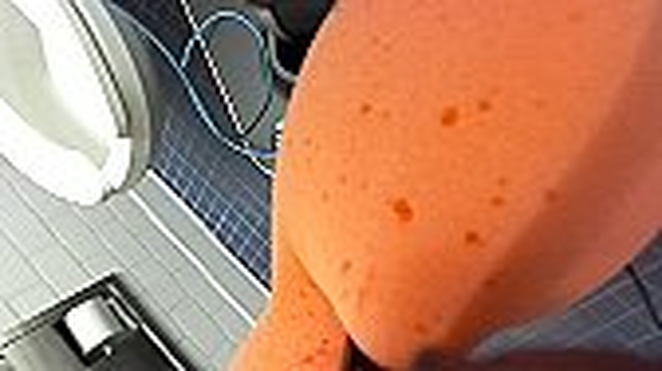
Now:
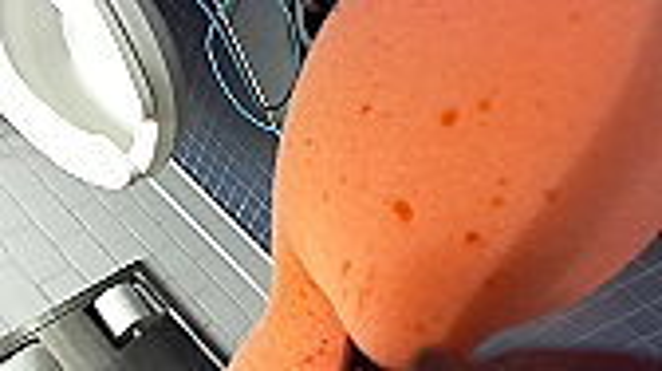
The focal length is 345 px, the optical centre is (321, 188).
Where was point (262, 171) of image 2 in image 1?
[242, 187]
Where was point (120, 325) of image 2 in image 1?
[90, 341]
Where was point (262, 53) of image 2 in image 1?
[237, 77]
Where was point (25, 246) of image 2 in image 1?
out of view
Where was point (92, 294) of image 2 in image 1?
[61, 309]
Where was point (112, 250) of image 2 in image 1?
[85, 263]
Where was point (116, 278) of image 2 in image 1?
[87, 293]
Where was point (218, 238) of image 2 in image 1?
[195, 251]
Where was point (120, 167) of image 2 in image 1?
[95, 182]
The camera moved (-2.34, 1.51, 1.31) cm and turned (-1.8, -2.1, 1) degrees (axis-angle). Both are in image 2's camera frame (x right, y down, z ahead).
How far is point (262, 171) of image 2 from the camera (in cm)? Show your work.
Same point in image 1: (242, 187)
Lens distortion: small
With the camera's turn undone = (242, 187) rotated by (1.8, 2.1, -1) degrees = (255, 177)
Disparity in x = 255 − 262 = -7 px, too small to triangulate
Estimated depth ≈ 92.7 cm
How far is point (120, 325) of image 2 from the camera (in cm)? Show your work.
Same point in image 1: (90, 341)
Lens distortion: small
With the camera's turn undone = (90, 341) rotated by (1.8, 2.1, -1) degrees = (113, 329)
Disparity in x = 113 − 120 = -7 px, too small to triangulate
Estimated depth ≈ 78.7 cm
